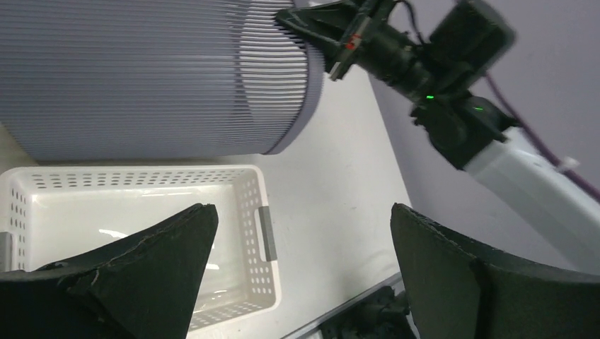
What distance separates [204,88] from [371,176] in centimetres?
49.8

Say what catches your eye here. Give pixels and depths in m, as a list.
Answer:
- table [332,212]: 0.636 m

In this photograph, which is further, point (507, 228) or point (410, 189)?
point (410, 189)

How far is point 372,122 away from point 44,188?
2.156 feet

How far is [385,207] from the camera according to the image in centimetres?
72.9

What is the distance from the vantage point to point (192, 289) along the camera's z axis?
0.123 meters

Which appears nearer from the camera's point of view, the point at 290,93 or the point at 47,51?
the point at 47,51

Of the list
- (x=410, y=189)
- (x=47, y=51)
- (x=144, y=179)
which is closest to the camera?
(x=47, y=51)

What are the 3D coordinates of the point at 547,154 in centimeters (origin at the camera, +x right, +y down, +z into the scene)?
(25.6, -2.9, 32.2)

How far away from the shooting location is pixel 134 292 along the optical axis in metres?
0.083

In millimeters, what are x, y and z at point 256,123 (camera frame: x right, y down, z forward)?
(-57, -69, 369)

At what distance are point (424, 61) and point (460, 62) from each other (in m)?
0.037

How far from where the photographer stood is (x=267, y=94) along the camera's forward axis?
1.117 ft

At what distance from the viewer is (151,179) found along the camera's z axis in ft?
1.398

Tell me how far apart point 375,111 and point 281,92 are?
51.4 centimetres

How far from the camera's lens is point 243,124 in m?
0.366

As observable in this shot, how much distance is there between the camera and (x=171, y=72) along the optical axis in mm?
299

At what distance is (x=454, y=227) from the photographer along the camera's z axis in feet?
2.456
